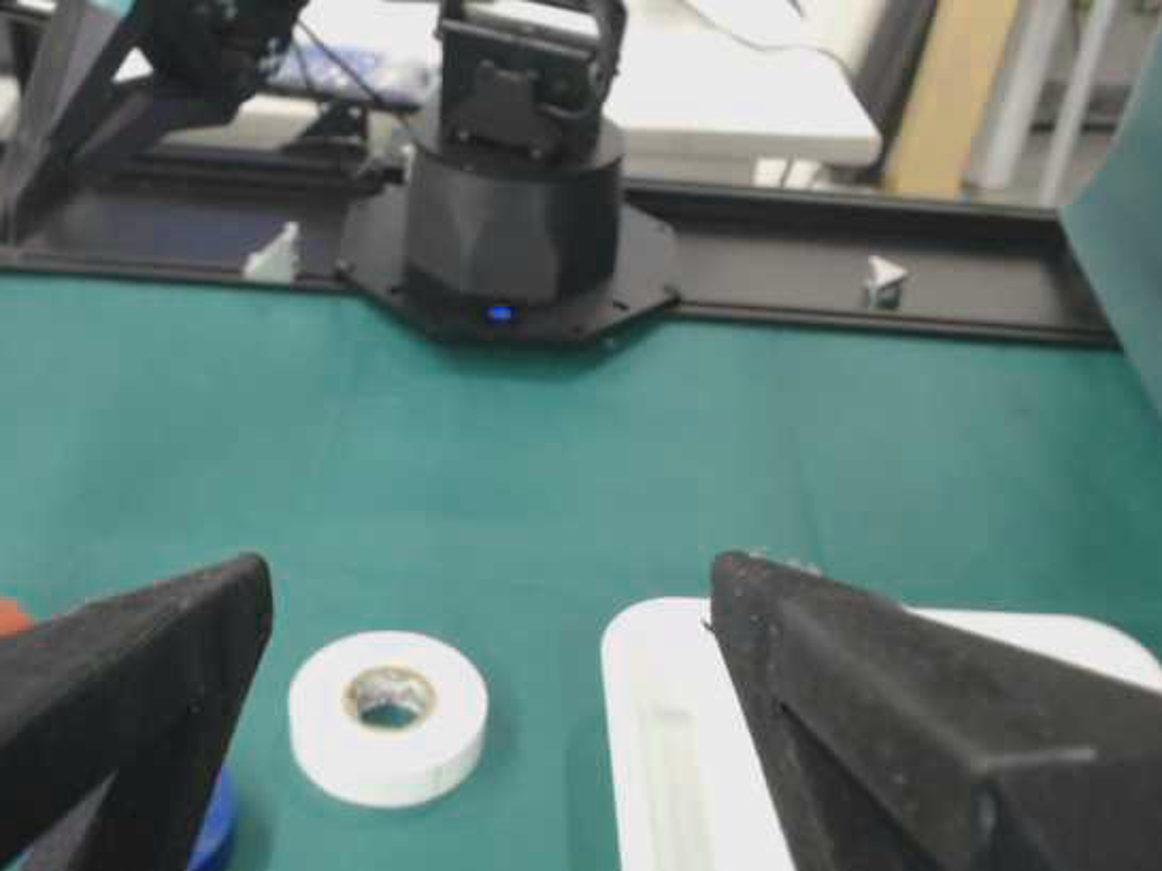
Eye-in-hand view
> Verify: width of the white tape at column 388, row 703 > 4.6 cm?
yes
